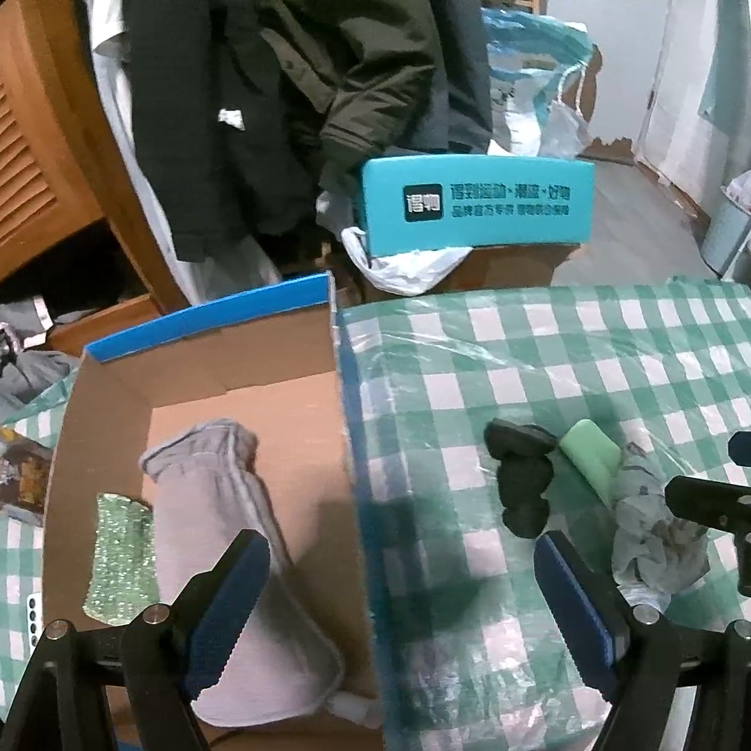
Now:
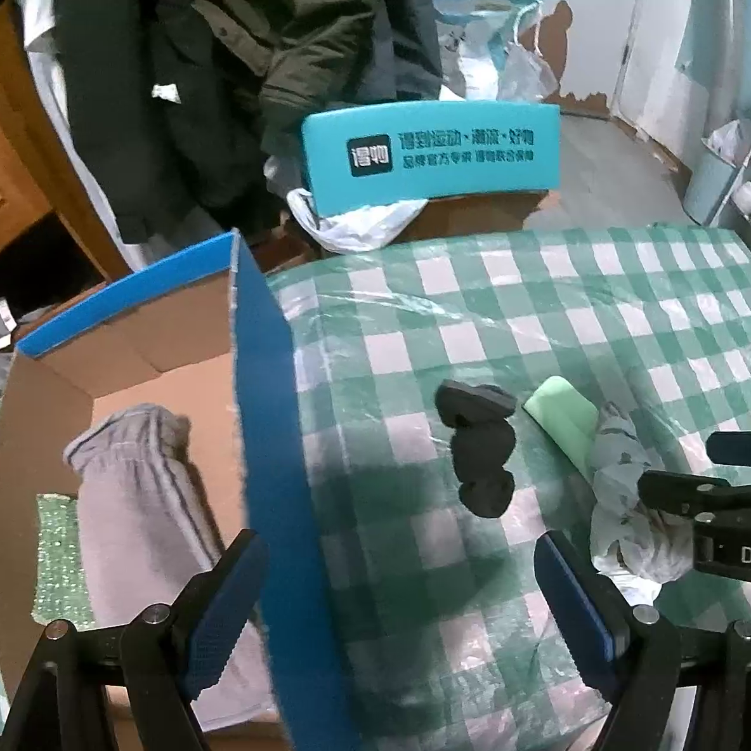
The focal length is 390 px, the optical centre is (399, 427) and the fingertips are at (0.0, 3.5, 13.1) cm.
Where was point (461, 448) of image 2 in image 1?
[505, 478]
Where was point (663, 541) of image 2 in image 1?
[673, 558]
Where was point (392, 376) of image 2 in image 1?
[448, 412]
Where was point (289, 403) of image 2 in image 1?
[358, 429]
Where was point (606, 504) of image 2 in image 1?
[626, 528]
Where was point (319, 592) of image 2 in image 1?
[379, 598]
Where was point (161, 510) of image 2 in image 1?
[239, 517]
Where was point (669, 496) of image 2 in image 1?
[700, 508]
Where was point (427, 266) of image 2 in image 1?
[478, 315]
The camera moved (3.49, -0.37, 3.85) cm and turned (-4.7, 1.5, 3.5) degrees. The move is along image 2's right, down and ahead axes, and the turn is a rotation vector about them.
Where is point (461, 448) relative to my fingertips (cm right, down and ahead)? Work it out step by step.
Same point in image 1: (505, 478)
Lens distortion: too large to triangulate
Estimated depth ≈ 24.4 cm
Right of the camera = (x − centre x) × depth / focal length = (461 − 399) × 24.4 / 390 = 3.9 cm
Down from the camera = (y − centre y) × depth / focal length = (448 − 427) × 24.4 / 390 = 1.3 cm
Offset = (right, down, depth) − fingertips = (3.9, 1.3, 24.4) − (0.0, 3.5, 13.1) = (3.9, -2.2, 11.3) cm
Between the fingers? no
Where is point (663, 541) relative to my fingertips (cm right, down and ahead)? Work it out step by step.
Same point in image 1: (673, 558)
Lens distortion: too large to triangulate
Estimated depth ≈ 16.4 cm
Right of the camera ≈ 13.8 cm
Down from the camera ≈ 6.0 cm
Offset = (right, down, depth) − fingertips = (13.8, 6.0, 16.4) − (0.0, 3.5, 13.1) = (13.8, 2.5, 3.3) cm
Between the fingers? no
